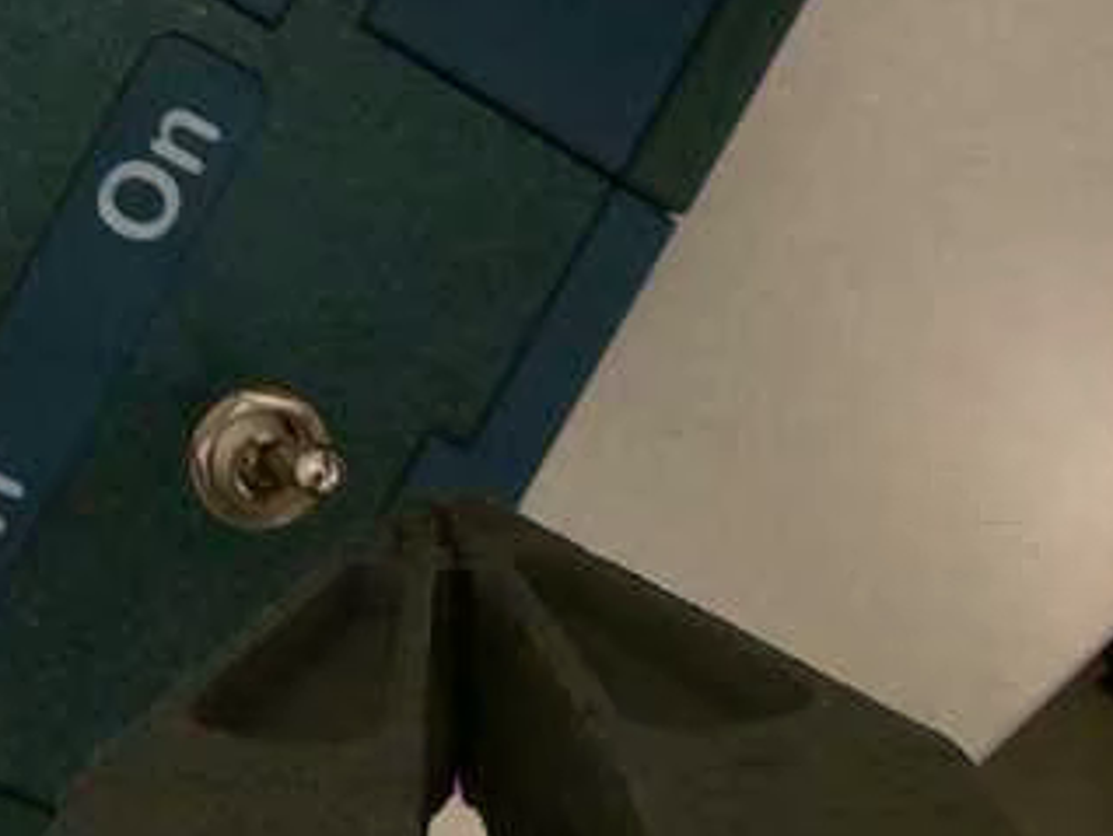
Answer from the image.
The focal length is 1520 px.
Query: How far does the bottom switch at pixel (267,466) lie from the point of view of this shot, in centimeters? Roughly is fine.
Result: about 18 cm
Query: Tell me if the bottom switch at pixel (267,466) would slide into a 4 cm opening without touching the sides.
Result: yes
